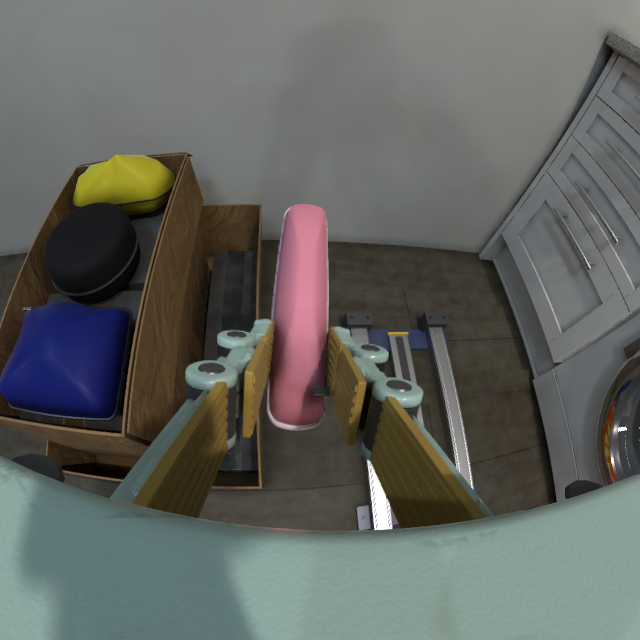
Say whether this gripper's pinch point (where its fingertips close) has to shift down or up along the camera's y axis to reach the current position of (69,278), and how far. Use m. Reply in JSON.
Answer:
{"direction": "up", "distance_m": 0.085}

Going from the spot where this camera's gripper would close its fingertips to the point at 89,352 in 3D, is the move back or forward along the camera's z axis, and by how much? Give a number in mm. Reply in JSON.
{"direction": "forward", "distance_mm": 135}

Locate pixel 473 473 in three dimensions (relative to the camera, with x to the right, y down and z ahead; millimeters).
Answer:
(402, 402, 727)

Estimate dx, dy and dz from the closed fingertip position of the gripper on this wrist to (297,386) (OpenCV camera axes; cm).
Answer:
(-0.2, 1.7, -0.3)

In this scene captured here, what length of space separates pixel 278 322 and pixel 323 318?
30 millimetres

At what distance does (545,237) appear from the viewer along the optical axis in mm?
775

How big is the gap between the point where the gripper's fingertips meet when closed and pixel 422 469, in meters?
0.123

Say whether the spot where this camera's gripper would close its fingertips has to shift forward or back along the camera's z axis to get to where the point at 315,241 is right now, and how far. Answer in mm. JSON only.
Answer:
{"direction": "forward", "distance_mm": 40}

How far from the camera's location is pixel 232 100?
0.575 meters

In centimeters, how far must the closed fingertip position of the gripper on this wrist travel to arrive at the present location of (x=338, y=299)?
73.1

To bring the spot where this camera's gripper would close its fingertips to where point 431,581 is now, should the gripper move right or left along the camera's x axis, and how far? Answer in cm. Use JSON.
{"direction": "right", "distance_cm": 2.2}

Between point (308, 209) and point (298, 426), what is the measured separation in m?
0.172

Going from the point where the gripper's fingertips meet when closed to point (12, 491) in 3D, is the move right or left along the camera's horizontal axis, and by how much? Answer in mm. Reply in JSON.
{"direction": "left", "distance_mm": 22}

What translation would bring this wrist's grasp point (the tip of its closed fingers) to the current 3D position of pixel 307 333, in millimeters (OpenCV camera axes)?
(4, -15, 6)

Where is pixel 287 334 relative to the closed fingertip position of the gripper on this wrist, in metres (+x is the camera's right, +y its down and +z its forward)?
(-0.008, -0.014, 0.005)

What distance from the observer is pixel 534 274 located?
82.6cm

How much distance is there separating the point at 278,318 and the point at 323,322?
0.098 ft

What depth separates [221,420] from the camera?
0.360 ft

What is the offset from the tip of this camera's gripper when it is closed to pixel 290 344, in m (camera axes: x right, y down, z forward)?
(-0.006, -0.008, 0.003)

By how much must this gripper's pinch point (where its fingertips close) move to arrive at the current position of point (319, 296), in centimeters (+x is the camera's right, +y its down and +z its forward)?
(1.2, -3.9, 2.0)
